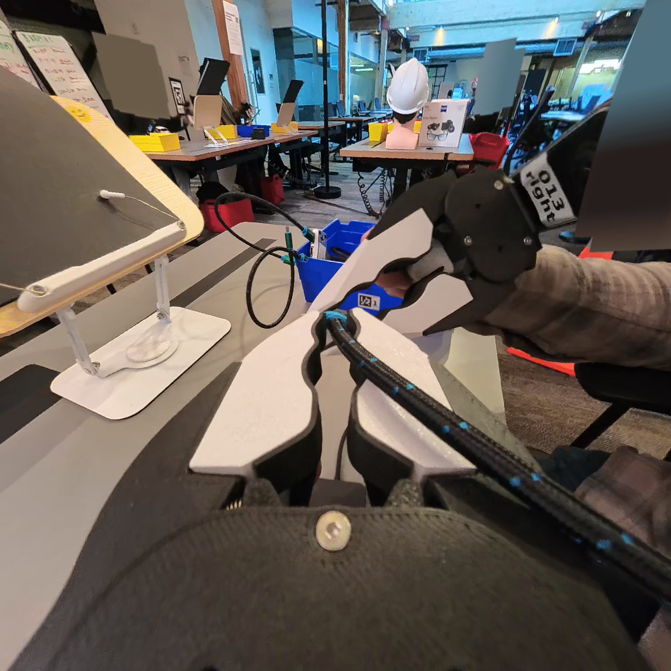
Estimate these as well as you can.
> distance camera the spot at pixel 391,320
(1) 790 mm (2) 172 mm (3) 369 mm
2
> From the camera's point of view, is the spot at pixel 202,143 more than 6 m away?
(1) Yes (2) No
2
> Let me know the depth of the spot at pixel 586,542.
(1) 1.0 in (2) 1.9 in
2
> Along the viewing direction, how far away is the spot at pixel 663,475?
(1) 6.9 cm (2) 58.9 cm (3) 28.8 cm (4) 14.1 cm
3
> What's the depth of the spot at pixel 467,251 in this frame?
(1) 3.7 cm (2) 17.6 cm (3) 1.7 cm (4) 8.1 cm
2
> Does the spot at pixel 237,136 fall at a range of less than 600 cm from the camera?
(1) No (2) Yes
2
